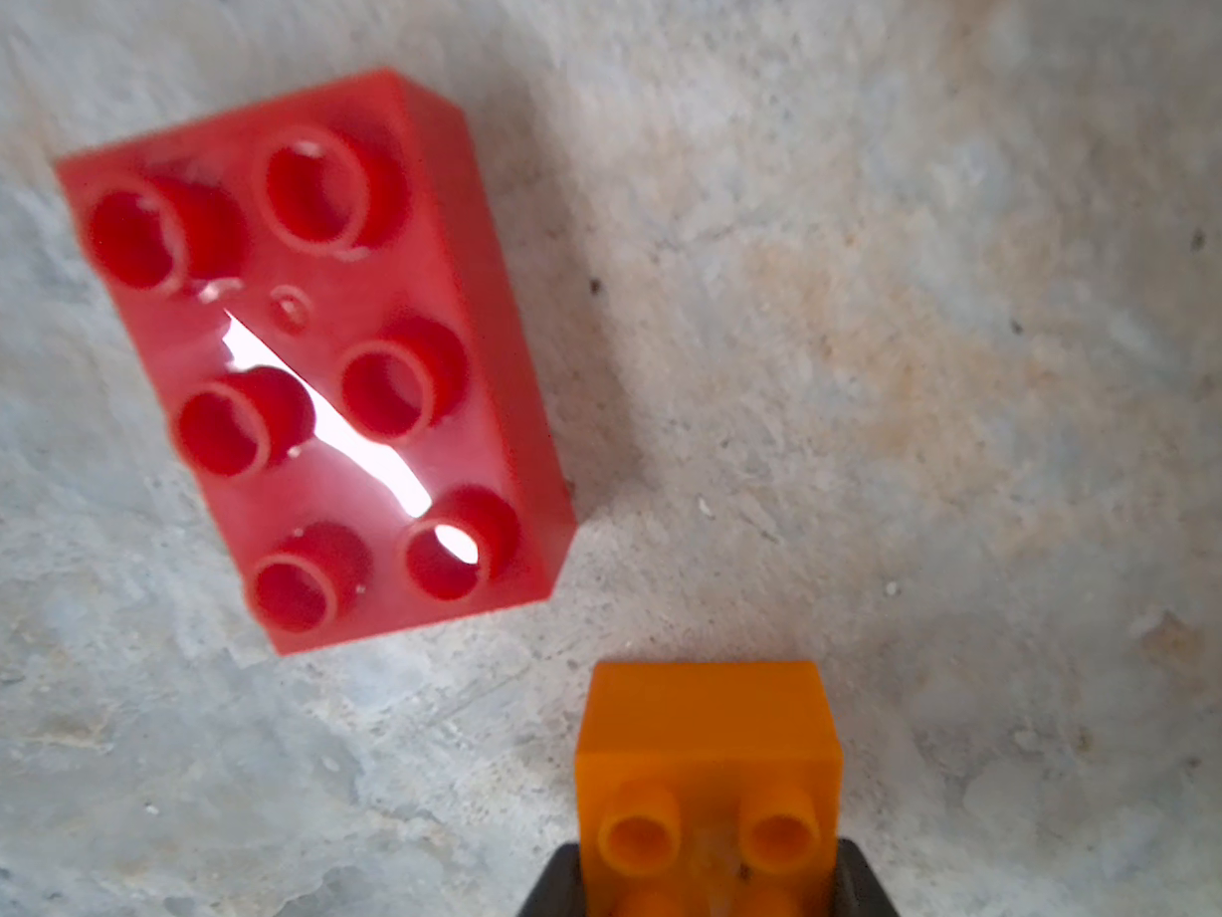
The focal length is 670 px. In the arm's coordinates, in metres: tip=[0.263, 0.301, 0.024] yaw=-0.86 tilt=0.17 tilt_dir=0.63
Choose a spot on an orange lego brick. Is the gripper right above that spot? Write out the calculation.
Orange lego brick: pixel (705, 767)
Where the gripper would land: (701, 869)
Gap right in the image: about 0.000 m
Gap up in the image: about 0.025 m
Image right, in the arm's axes = (cos(yaw), sin(yaw)) = (cos(-0.86), sin(-0.86)) = (0.652, -0.758)
Image up, in the arm's axes = (-sin(yaw), cos(yaw)) = (0.758, 0.652)
Move = gap right * image right + gap up * image up = 0.000 * (0.652, -0.758) + 0.025 * (0.758, 0.652) = (0.019, 0.016) m
New position = tip + move = (0.263, 0.301) + (0.019, 0.016) = (0.282, 0.317) m
Distance to move = sqrt(0.019^2 + 0.016^2) = 0.025 m
Lined up (within 0.02 m)? 0.025 >= 0.02, so no
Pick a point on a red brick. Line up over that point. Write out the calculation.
Red brick: pixel (318, 364)
Where the gripper would land: (701, 869)
Gap right in the image: about -0.037 m
Gap up in the image: about 0.067 m
Image right, in the arm's axes = (cos(yaw), sin(yaw)) = (cos(-0.86), sin(-0.86)) = (0.652, -0.758)
Image up, in the arm's axes = (-sin(yaw), cos(yaw)) = (0.758, 0.652)
Move = gap right * image right + gap up * image up = -0.037 * (0.652, -0.758) + 0.067 * (0.758, 0.652) = (0.027, 0.072) m
New position = tip + move = (0.263, 0.301) + (0.027, 0.072) = (0.290, 0.373) m
Distance to move = sqrt(0.027^2 + 0.072^2) = 0.077 m
Lined up before the move (within 0.02 m)? 0.077 >= 0.02, so no
